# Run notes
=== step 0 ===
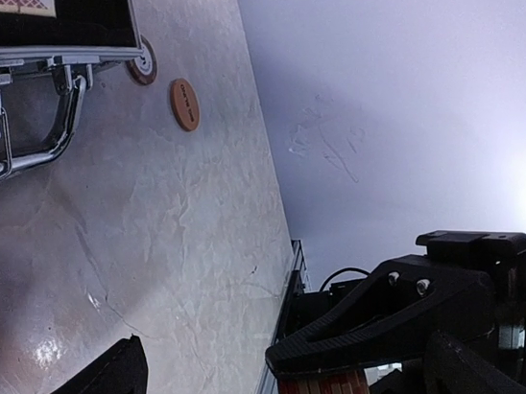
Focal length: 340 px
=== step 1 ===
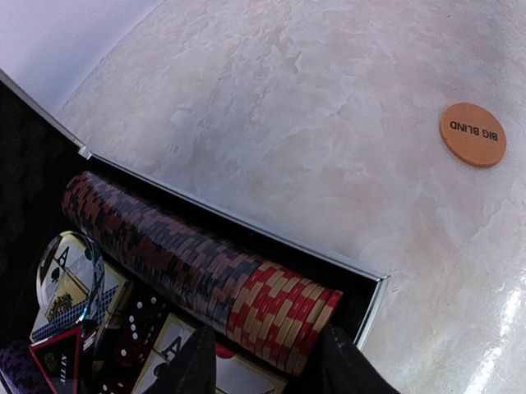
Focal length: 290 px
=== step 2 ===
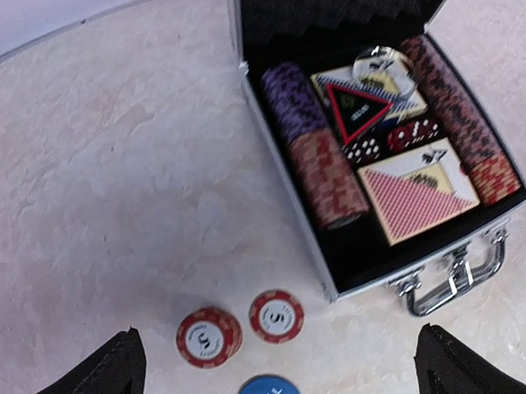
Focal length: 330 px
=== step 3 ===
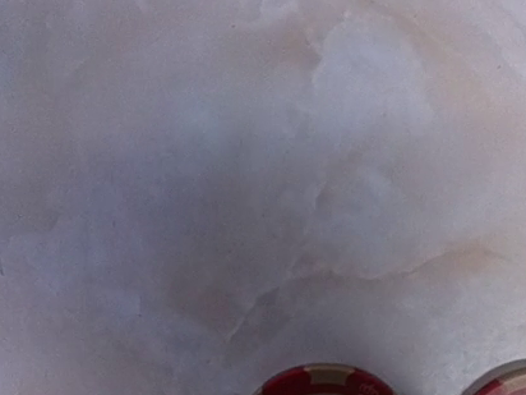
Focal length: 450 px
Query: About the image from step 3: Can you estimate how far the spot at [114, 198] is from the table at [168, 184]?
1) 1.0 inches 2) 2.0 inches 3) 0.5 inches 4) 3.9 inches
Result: 3)
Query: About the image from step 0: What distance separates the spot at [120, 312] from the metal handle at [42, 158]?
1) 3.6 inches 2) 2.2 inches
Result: 1)
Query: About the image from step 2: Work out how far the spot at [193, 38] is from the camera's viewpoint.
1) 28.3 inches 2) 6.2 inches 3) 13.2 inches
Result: 3)
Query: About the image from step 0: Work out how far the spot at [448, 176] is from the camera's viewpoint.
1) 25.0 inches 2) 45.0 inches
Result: 1)
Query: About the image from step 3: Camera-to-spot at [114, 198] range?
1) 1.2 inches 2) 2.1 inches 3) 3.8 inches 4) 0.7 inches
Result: 3)
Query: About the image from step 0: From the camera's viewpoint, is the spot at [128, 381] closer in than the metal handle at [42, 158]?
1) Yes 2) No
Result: 1)
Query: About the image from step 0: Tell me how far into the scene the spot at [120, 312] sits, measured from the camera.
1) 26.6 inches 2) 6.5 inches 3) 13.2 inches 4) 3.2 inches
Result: 2)
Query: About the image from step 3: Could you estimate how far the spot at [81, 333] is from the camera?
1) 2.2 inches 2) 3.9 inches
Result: 2)
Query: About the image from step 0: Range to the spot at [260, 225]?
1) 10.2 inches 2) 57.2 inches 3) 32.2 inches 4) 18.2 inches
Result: 4)
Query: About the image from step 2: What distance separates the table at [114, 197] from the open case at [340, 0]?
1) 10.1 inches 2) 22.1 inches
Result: 1)
